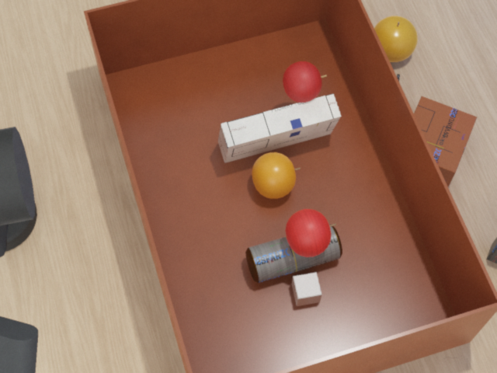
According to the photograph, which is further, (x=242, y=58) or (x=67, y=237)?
(x=242, y=58)

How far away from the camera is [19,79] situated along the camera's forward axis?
1.433m

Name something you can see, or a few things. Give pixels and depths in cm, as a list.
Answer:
- can [286, 259]: 124.4 cm
- box [278, 127]: 129.4 cm

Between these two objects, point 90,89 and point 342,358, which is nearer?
point 342,358

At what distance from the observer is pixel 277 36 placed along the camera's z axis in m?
1.474

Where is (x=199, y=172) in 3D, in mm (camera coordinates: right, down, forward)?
(-76, -22, 1359)

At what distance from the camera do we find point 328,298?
1271mm

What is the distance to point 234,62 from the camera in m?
1.450

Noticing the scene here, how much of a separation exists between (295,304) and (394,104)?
32.5 cm

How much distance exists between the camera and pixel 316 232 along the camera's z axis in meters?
1.190

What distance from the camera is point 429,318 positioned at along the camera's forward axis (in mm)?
1259

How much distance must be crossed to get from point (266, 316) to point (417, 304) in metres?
0.221

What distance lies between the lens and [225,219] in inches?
52.13

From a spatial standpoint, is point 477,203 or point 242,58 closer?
point 477,203

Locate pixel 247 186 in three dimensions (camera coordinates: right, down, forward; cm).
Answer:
(-0.2, 0.1, 134.9)

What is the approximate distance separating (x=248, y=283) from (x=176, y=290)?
0.105 meters

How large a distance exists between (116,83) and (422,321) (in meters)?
0.616

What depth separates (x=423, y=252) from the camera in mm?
1304
